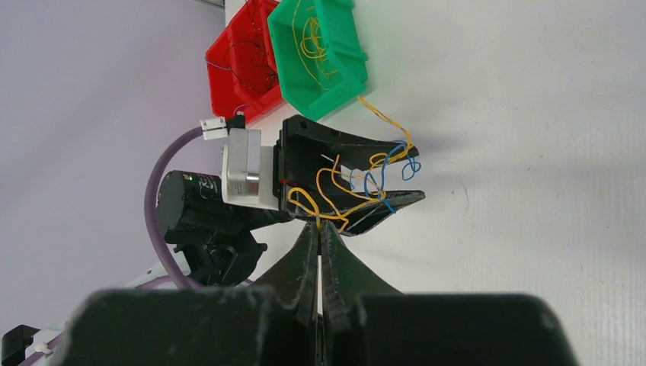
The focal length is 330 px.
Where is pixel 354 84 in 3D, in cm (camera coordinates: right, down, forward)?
(5.0, -13.4, 45.8)

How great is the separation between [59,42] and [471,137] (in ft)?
2.595

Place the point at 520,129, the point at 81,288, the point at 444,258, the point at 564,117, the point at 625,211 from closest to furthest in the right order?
the point at 625,211 < the point at 564,117 < the point at 520,129 < the point at 444,258 < the point at 81,288

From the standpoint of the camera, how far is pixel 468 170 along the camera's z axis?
379 mm

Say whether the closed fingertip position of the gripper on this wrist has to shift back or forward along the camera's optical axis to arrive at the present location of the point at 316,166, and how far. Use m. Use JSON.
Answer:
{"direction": "forward", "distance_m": 0.150}

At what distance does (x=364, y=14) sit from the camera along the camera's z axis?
48.6 centimetres

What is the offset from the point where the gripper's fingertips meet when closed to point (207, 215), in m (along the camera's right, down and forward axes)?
(-0.102, 0.015, 0.156)

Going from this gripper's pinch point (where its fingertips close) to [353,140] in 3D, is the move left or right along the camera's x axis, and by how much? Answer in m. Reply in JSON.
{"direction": "right", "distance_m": 0.034}

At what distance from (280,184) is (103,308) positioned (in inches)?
9.72

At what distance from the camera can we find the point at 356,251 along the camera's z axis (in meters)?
0.517

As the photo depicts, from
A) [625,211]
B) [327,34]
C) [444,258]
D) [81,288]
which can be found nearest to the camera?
[625,211]

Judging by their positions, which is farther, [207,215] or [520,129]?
[520,129]

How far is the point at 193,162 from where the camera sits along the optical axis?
84.0 centimetres

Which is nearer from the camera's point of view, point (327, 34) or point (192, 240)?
point (192, 240)

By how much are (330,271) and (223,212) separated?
0.812ft

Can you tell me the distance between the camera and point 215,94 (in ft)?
2.363

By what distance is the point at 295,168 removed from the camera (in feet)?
0.919

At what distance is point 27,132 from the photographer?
636mm

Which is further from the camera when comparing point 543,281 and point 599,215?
point 543,281

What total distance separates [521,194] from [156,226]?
367 mm

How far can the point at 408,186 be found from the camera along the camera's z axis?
17.32 inches

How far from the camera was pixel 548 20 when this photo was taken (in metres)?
0.315

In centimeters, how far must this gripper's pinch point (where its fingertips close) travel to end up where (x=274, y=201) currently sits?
13.5

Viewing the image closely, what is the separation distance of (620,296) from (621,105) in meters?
0.166

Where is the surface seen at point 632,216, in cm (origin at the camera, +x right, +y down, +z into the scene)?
(26.9, 3.2, 27.4)

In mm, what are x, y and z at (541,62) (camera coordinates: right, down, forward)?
(221, -116, 320)

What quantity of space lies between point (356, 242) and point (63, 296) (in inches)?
24.66
